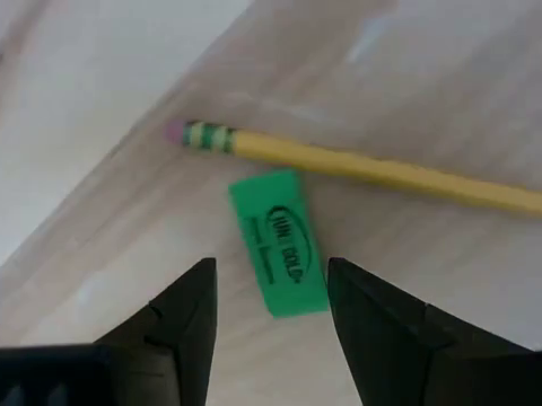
[request] From where this photo was taken, how far away is the point at x=479, y=52?
[A] 15.9 inches
[B] 3.8 inches
[C] 32.2 inches
[D] 7.8 inches
[reply] B
[request] Assess if the point at x=242, y=363 is at a larger distance from the camera than the point at x=503, y=36.
[A] Yes
[B] No
[reply] A
[request] The point at x=67, y=266 is how far from the point at x=535, y=194?
[A] 2.5 inches
[B] 3.9 inches
[C] 1.6 inches
[D] 6.1 inches
[reply] D
[request] I need the actual distance from the point at x=495, y=144 to the point at x=224, y=79, not the on-screen one.
[A] 5.5 inches
[B] 3.0 inches
[reply] B
[request] Camera distance of the point at x=495, y=144?
[A] 6.7 inches
[B] 10.9 inches
[C] 2.5 inches
[D] 4.1 inches
[reply] D
[request] What's the length of the vector from the point at x=242, y=363 to the point at x=479, y=52?
[A] 4.9 inches
[B] 13.8 inches
[C] 2.9 inches
[D] 8.2 inches
[reply] A
